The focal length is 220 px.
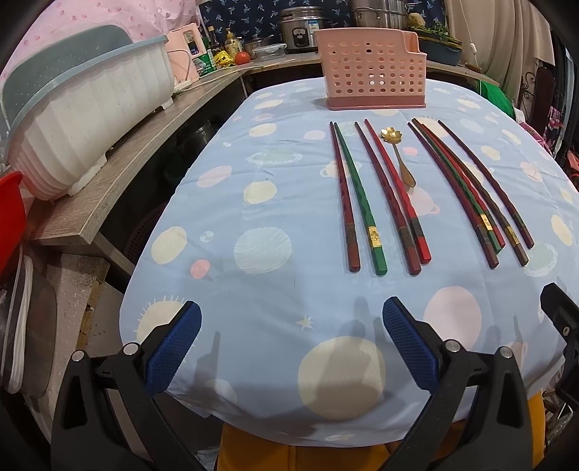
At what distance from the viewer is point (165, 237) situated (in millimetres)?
212

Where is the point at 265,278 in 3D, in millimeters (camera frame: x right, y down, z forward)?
(-19, 32, 161)

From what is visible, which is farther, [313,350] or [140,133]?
[140,133]

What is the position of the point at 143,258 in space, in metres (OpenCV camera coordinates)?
(-0.158, 0.025, 0.200)

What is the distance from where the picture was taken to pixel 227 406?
0.106 meters

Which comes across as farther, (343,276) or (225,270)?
(225,270)

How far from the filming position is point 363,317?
0.129 metres

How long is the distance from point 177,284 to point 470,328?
23.0cm

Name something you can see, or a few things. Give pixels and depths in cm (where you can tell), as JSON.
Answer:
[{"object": "blue patterned tablecloth", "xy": [271, 202], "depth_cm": 21.0}, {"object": "wooden shelf", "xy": [119, 167], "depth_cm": 21.9}, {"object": "pink perforated utensil holder", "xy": [372, 69], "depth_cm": 26.1}, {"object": "white dish rack", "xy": [83, 120]}, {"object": "small gold flower-shaped spoon", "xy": [396, 152], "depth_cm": 22.5}]

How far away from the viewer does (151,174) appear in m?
0.626

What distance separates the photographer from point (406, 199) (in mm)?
175

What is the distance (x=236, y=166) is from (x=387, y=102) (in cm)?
27.4

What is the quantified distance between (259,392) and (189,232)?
0.532 ft

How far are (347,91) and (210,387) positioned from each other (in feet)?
1.346

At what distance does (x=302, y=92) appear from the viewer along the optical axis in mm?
429

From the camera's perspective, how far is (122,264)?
0.821 ft

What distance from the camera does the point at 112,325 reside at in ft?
0.699

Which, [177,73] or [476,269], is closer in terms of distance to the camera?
[476,269]
